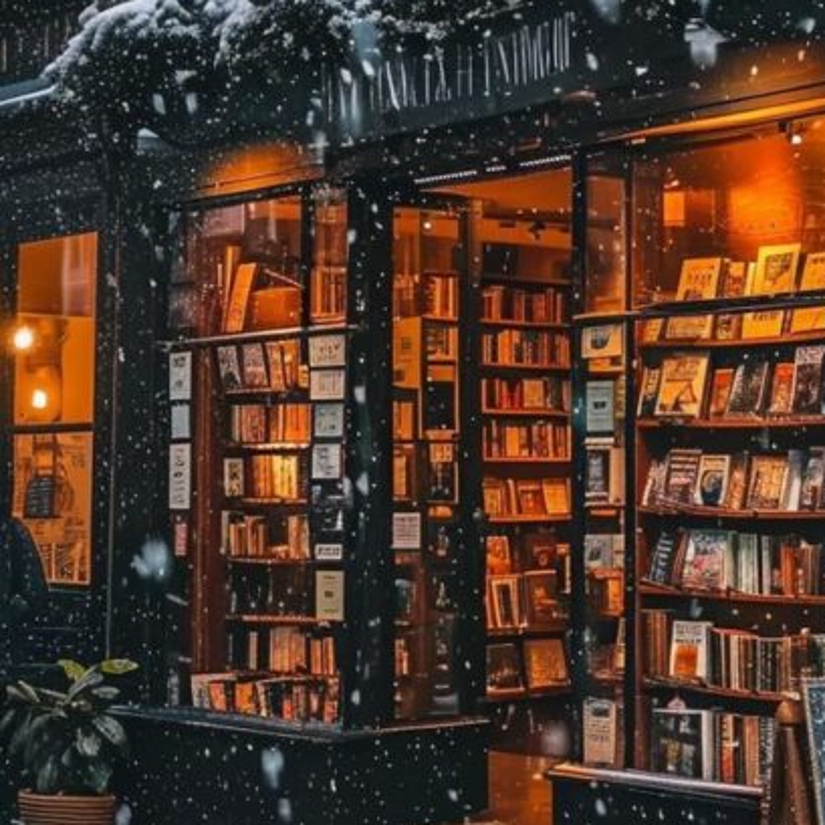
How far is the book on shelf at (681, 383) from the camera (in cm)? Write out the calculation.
Edge pixels: (681, 355), (681, 419)
Real size: about 28.4 cm
Size in pixels = 419 - 355 = 64 px
Focal length: about 2300 px
Distance = focal length * real size / size in pixels = 2300 * 28.4 / 64 = 1020.6 cm
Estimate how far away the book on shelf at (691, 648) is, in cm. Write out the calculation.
Edge pixels: (690, 620), (688, 683)
Real size: about 27.4 cm
Size in pixels = sqrt((690 - 688)^2 + (683 - 620)^2) = 63 px
Distance = focal length * real size / size in pixels = 2300 * 27.4 / 63 = 1000.3 cm
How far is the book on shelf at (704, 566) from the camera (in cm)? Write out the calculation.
Edge pixels: (706, 530), (706, 593)
Real size: about 27.4 cm
Size in pixels = 593 - 530 = 63 px
Distance = focal length * real size / size in pixels = 2300 * 27.4 / 63 = 1000.3 cm
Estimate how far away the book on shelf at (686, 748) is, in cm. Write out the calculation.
Edge pixels: (689, 708), (689, 780)
Real size: about 31.1 cm
Size in pixels = 780 - 708 = 72 px
Distance = focal length * real size / size in pixels = 2300 * 31.1 / 72 = 993.5 cm
